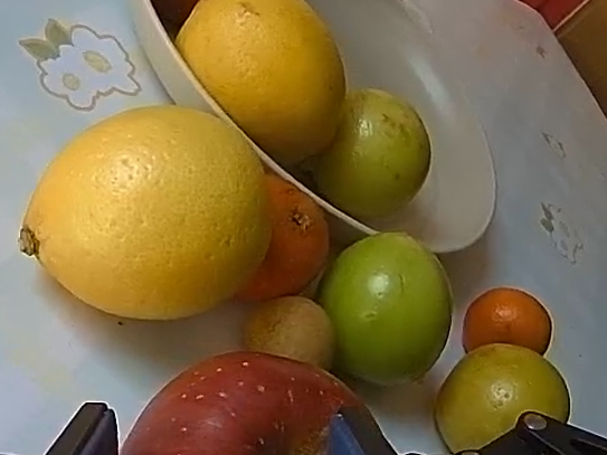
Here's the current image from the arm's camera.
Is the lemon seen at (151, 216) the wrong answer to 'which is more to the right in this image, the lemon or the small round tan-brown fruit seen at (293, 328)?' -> yes
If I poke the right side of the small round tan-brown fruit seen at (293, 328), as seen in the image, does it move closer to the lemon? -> yes
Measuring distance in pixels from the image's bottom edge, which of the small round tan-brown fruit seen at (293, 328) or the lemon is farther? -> the lemon
